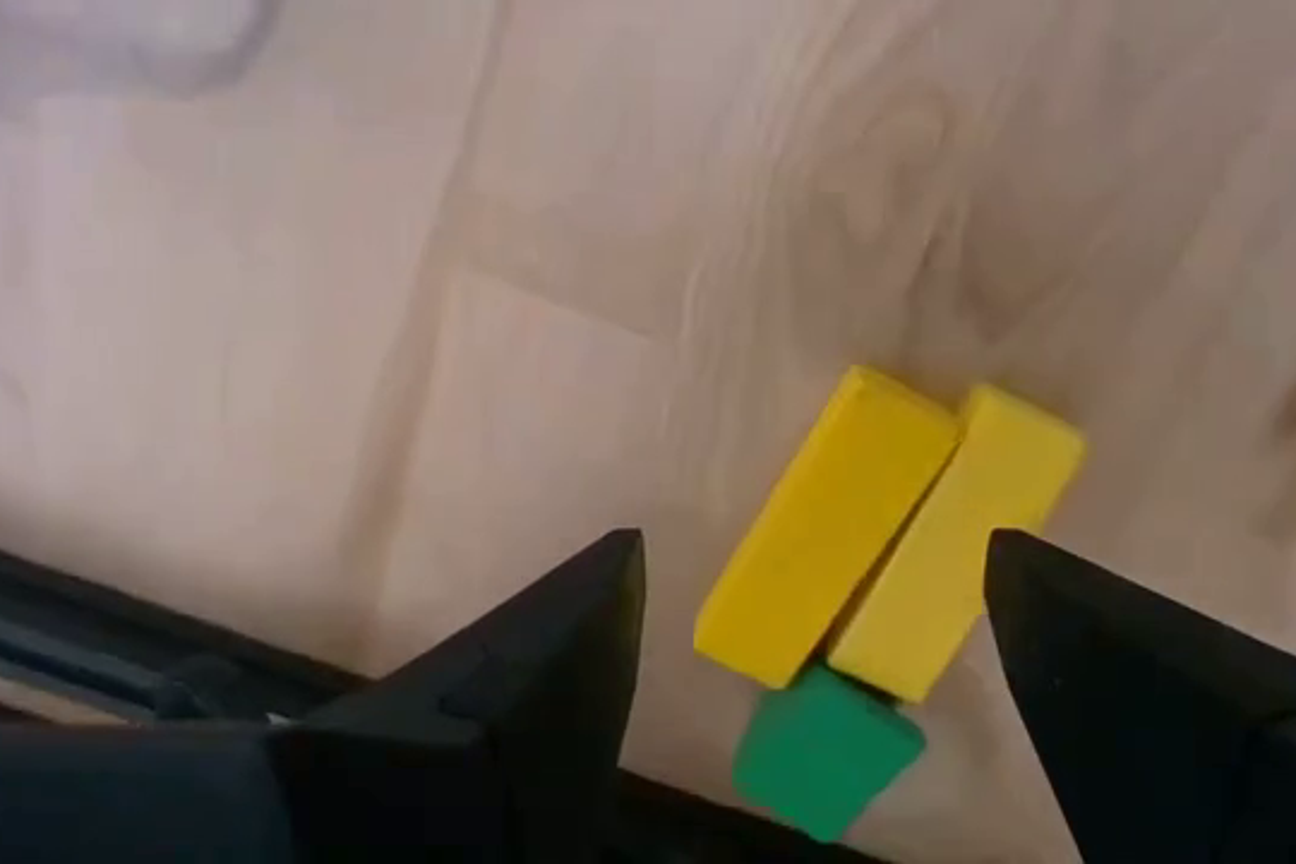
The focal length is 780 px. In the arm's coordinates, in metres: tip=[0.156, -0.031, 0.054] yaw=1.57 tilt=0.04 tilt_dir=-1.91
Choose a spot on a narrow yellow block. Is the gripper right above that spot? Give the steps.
Narrow yellow block: at (867, 464)
Where the gripper would land: (799, 451)
Gap right in the image ≈ 0.013 m
Gap up in the image ≈ -0.002 m
Image right, in the arm's axes = (cos(yaw), sin(yaw)) = (cos(1.57), sin(1.57)) = (0.001, 1.000)
Image up, in the arm's axes = (-sin(yaw), cos(yaw)) = (-1.000, 0.001)
Move = gap right * image right + gap up * image up = 0.013 * (0.001, 1.000) + (-0.002) * (-1.000, 0.001) = (0.002, 0.013) m
New position = tip + move = (0.156, -0.031) + (0.002, 0.013) = (0.158, -0.018) m
Length of the move = sqrt(0.002^2 + 0.013^2) = 0.013 m
Lined up (within 0.02 m)? 0.013 < 0.02, so yes
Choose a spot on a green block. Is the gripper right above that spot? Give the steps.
Green block: at (824, 747)
Where the gripper would land: (799, 451)
Gap right in the image ≈ 0.006 m
Gap up in the image ≈ -0.070 m
Image right, in the arm's axes = (cos(yaw), sin(yaw)) = (cos(1.57), sin(1.57)) = (0.001, 1.000)
Image up, in the arm's axes = (-sin(yaw), cos(yaw)) = (-1.000, 0.001)
Move = gap right * image right + gap up * image up = 0.006 * (0.001, 1.000) + (-0.070) * (-1.000, 0.001) = (0.070, 0.006) m
New position = tip + move = (0.156, -0.031) + (0.070, 0.006) = (0.226, -0.025) m
Length of the move = sqrt(0.070^2 + 0.006^2) = 0.070 m
Lined up (within 0.02 m)? 0.070 >= 0.02, so no
